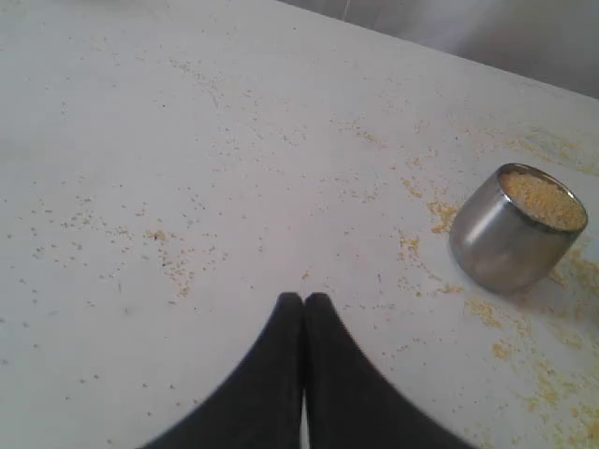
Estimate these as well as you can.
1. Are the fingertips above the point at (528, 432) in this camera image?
yes
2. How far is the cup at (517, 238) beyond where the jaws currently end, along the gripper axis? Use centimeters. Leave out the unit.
18
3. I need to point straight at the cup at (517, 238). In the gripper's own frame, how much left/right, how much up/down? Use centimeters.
right by 14, down by 6
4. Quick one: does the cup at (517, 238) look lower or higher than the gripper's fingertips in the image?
higher
